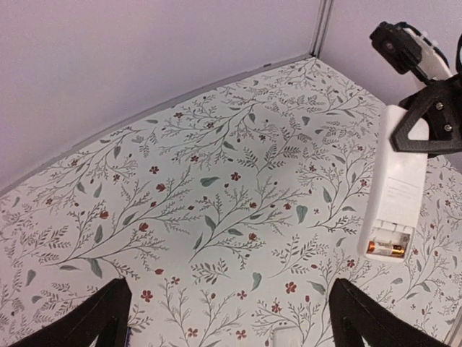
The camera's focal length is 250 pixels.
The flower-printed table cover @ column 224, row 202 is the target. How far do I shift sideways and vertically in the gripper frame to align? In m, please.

0.009 meters to the left, 0.122 meters down

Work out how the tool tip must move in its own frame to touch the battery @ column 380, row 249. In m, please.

0.121 meters to the right, 0.040 meters down, 0.062 meters forward

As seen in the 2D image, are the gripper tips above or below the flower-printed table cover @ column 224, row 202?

below

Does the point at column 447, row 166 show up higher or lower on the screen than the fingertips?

higher

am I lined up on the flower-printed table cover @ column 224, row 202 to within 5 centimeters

no

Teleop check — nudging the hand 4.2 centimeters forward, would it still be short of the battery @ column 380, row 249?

yes

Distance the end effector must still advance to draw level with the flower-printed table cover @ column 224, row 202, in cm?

26.8 centimeters

